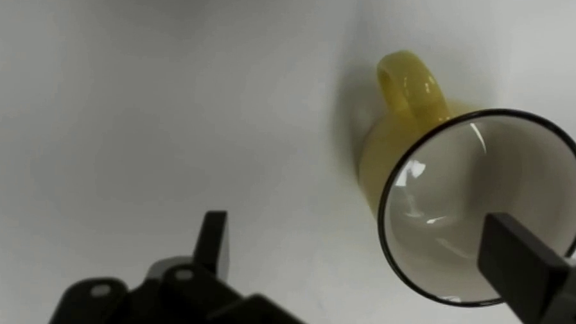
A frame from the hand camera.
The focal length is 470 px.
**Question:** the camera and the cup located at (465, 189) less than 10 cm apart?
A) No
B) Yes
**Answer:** A) No

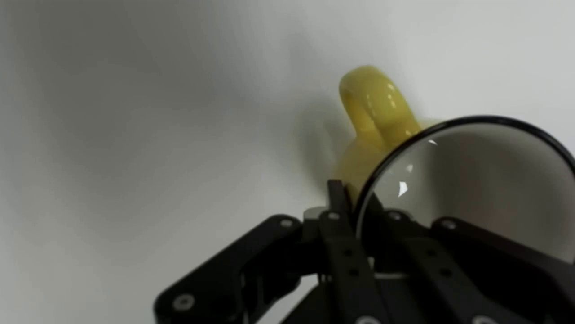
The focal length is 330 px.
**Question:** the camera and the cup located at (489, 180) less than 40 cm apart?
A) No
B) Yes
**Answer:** B) Yes

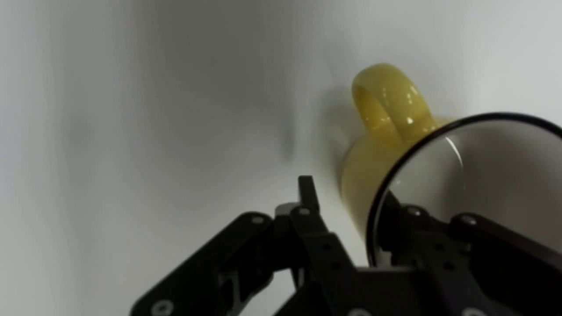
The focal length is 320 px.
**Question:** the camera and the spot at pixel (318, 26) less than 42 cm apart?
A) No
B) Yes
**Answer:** B) Yes

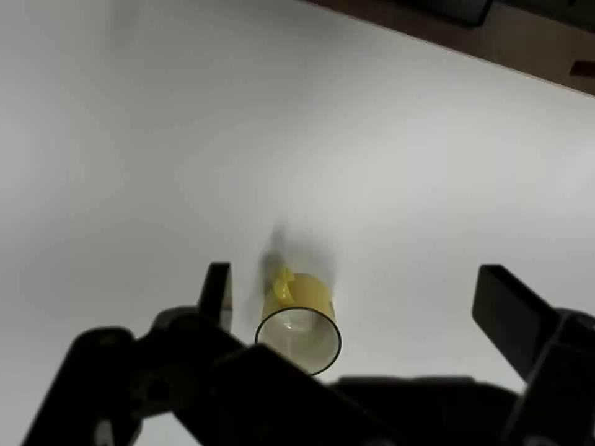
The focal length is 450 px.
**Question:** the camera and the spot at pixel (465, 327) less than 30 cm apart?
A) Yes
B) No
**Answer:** B) No

